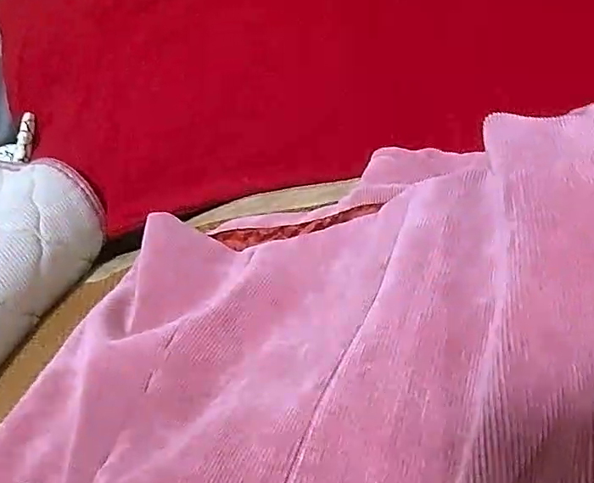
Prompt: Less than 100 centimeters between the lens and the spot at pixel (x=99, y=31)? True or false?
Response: true

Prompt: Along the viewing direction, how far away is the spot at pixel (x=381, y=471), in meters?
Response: around 0.116 meters

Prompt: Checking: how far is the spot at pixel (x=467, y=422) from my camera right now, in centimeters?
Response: around 11.8 centimeters

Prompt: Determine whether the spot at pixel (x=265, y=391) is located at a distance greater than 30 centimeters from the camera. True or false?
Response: false

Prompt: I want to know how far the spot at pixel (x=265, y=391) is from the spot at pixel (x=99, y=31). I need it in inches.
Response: around 20.6 inches

